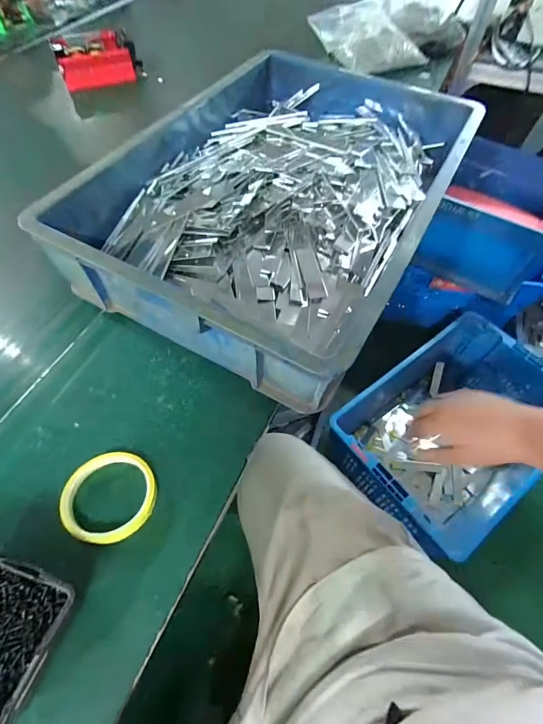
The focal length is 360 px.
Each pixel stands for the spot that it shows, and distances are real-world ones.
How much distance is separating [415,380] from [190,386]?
38.50 inches

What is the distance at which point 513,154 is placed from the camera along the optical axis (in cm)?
116.6

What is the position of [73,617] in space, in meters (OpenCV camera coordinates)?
(-0.183, 0.235, 0.333)

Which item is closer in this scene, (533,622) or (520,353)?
(533,622)

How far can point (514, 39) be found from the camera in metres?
1.035

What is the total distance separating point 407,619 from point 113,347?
0.471m

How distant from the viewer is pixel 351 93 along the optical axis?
2.230 feet

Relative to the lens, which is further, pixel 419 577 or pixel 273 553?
pixel 273 553

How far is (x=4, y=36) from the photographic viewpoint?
3.643 ft

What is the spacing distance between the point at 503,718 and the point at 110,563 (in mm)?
326

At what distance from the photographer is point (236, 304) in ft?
1.695

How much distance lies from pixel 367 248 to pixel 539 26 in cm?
110.9

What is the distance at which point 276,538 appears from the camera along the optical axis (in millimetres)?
501

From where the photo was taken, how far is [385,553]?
1.455ft

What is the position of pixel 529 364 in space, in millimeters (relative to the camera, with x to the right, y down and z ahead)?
(721, 8, 1010)

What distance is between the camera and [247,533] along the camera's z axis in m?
0.589

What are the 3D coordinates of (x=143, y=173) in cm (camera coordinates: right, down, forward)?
(-18.8, -27.6, 52.9)

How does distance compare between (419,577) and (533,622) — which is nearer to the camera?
(419,577)

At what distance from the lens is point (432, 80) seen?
1.023 meters

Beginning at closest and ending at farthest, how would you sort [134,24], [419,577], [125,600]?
[125,600]
[419,577]
[134,24]

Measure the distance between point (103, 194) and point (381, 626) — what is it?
2.056 feet

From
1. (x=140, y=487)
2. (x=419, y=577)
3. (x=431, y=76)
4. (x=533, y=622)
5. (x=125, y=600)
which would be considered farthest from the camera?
(x=431, y=76)

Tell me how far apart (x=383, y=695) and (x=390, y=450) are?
90.1 centimetres
